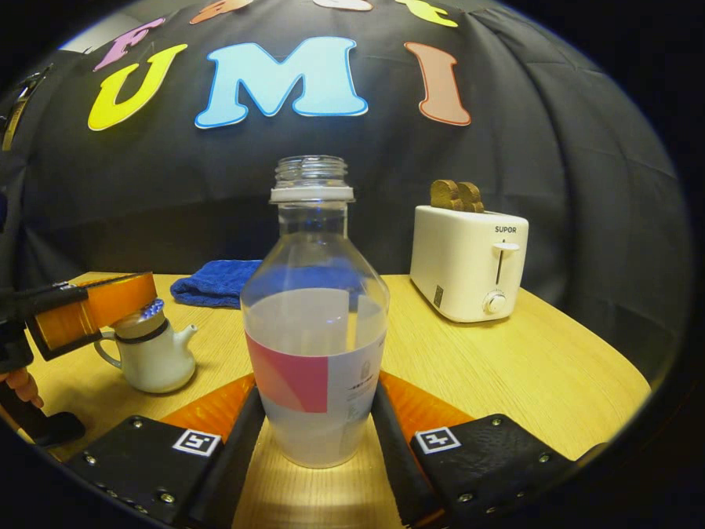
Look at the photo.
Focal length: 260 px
estimated depth of the point at (473, 313) (centimetres): 30.0
distant one of the white toaster at (469, 264), the point at (155, 352): white toaster at (469, 264)
distance camera to the white teapot at (153, 359) (centimetres): 14.3
camera proximity the point at (350, 319) vs the point at (229, 184): point at (350, 319)
the point at (307, 344) observed depth (centimetres): 7.4
the point at (371, 209) camera range (centimetres): 49.1
the point at (436, 139) depth value (centimetres): 46.6
the white teapot at (153, 359) to the point at (473, 313) dist (centimetres): 36.2
